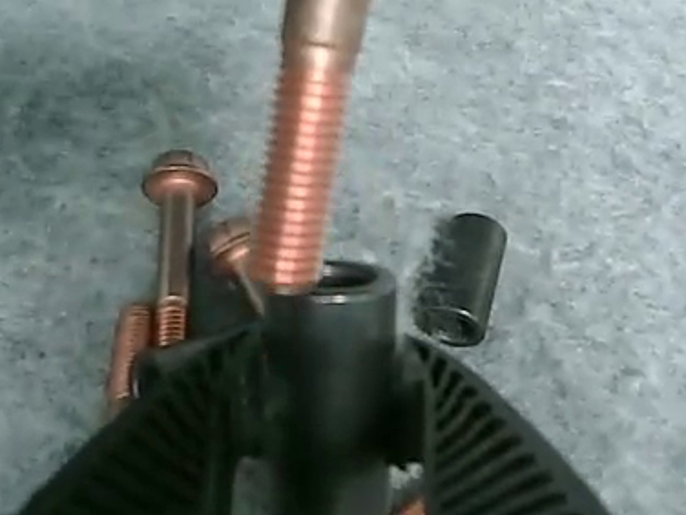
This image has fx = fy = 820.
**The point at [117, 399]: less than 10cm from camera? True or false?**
false

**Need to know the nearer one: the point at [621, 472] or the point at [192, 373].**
the point at [192, 373]

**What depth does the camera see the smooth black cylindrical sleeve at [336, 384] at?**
11.2cm

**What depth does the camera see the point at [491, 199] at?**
24.8cm

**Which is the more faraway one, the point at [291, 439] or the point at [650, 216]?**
the point at [650, 216]

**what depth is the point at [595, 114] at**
27.9cm

